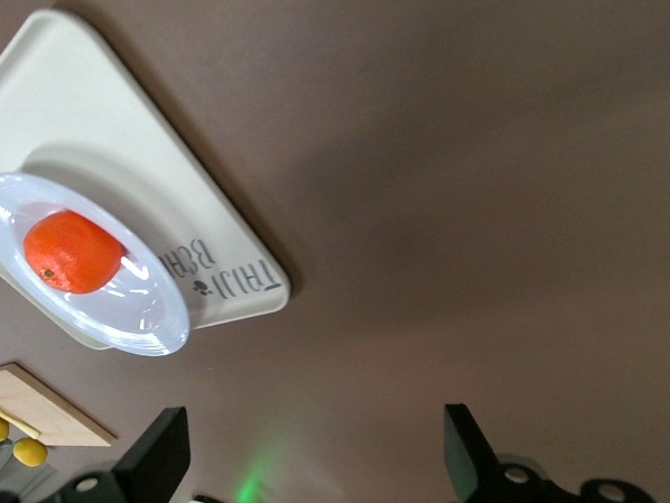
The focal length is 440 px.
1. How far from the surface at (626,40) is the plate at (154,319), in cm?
approx. 44 cm
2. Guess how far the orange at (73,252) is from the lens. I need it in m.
approx. 0.36 m
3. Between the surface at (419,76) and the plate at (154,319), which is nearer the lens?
the surface at (419,76)
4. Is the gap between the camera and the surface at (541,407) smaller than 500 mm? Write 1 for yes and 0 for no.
1
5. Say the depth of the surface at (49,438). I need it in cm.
approx. 98 cm
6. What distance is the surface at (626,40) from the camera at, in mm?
approx. 187 mm
